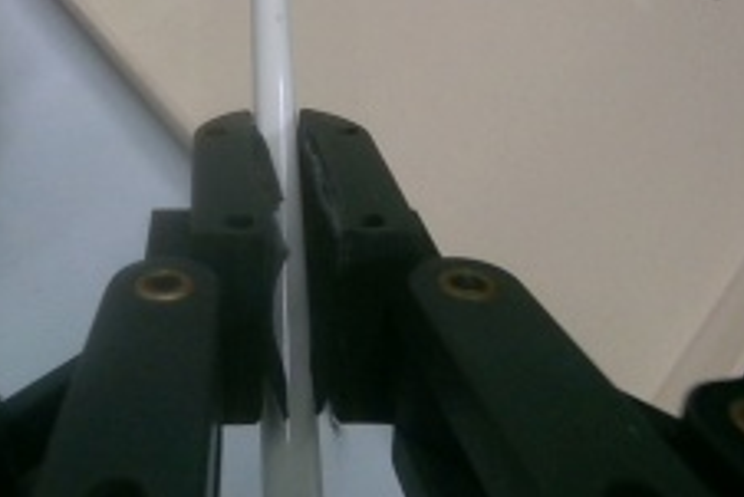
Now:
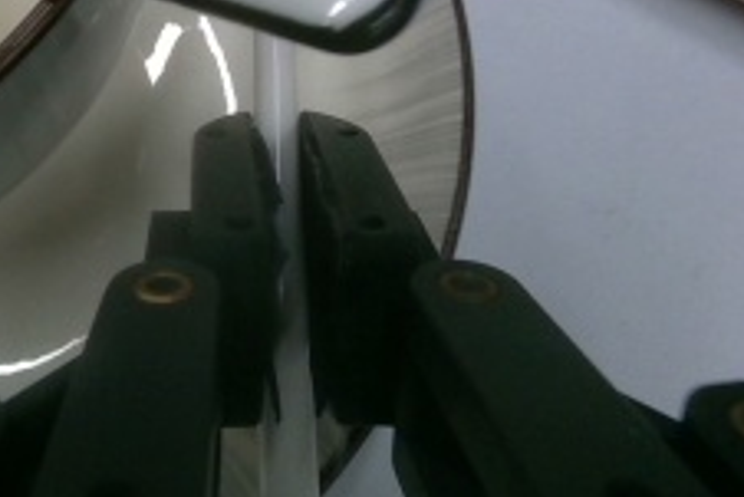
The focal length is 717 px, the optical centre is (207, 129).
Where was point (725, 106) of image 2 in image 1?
hidden
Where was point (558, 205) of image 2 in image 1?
[2, 272]
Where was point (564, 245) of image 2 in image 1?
out of view
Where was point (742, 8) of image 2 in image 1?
hidden
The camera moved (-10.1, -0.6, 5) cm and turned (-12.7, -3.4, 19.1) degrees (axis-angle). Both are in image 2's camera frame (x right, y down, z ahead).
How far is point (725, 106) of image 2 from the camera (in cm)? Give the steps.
Match in image 1: hidden, so can't triangulate
Estimated depth ≈ 14.7 cm
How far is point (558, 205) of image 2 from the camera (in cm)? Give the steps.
Match in image 1: (2, 272)
Lens distortion: small
With the camera's turn undone = (2, 272) rotated by (12.7, 3.4, -19.1) degrees = (81, 163)
Parallax in x = 81 − 558 = -477 px
Pixels from centre = 81 − 207 = -126 px
Depth = (focal length × move right − pixels from centre × move ahead) ÷ parallax = (717 × (-10.1) − (-126) × 5) ÷ (-477) = (-7241.7 − (-630)) ÷ (-477) = -6611.7 ÷ (-477) = 13.9 cm
